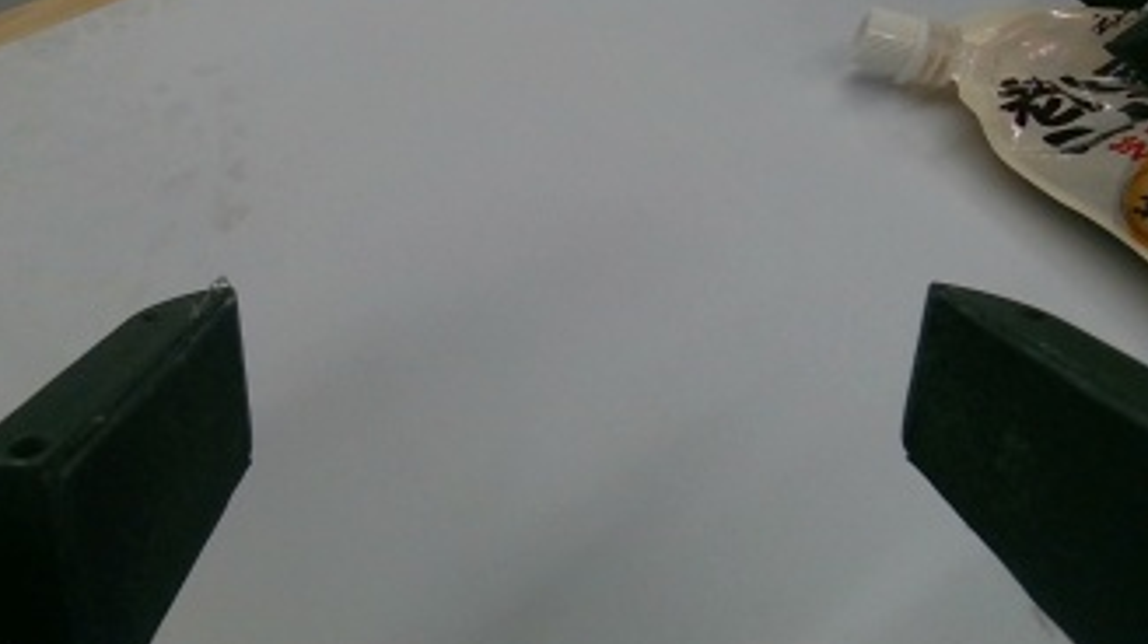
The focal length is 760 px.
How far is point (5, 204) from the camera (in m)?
0.27
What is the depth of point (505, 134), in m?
0.25
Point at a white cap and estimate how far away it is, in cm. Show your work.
Location: (897, 47)
Edges: (859, 35), (940, 58)
Size in pixels = √((940 − 859)² + (58 − 35)²) = 84 px
True size ≈ 2.4 cm
Depth = focal length × true size / size in pixels = 760 × 2.4 / 84 = 21.7 cm
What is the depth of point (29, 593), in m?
0.06
